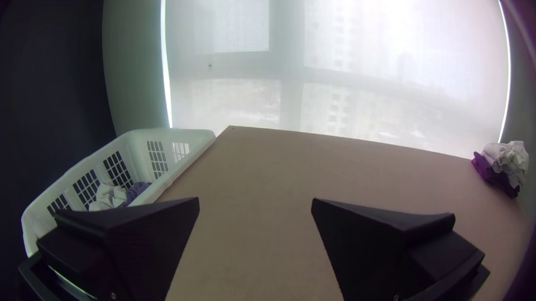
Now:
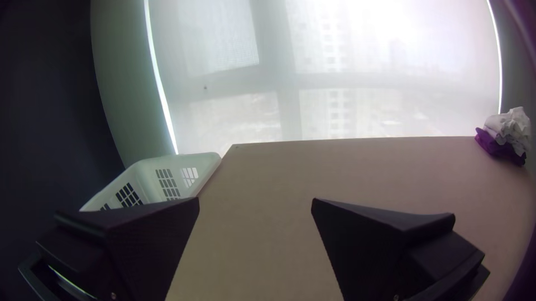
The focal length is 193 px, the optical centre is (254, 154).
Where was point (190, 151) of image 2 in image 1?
[184, 126]
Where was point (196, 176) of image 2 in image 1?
[187, 152]
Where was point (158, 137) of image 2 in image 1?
[154, 109]
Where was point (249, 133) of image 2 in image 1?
[246, 118]
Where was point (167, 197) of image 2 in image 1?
[154, 171]
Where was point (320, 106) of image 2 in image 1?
[321, 103]
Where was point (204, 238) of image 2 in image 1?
hidden
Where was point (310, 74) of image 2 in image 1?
[317, 71]
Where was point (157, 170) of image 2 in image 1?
[149, 142]
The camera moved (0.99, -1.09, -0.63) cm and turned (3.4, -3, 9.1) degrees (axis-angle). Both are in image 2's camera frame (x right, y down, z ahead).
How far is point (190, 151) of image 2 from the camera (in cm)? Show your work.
Match in image 1: (184, 126)
Lens distortion: small
Without the rotation = (184, 126) rotated by (-3.4, 3, -9.1) degrees = (193, 148)
Parallax in x = 193 - 190 = 3 px, too small to triangulate
Estimated depth ~ 89.0 cm
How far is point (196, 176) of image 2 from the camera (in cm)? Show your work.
Match in image 1: (187, 152)
Lens distortion: small
Without the rotation = (187, 152) rotated by (-3.4, 3, -9.1) degrees = (199, 173)
Parallax in x = 199 - 196 = 3 px, too small to triangulate
Estimated depth ~ 58.9 cm
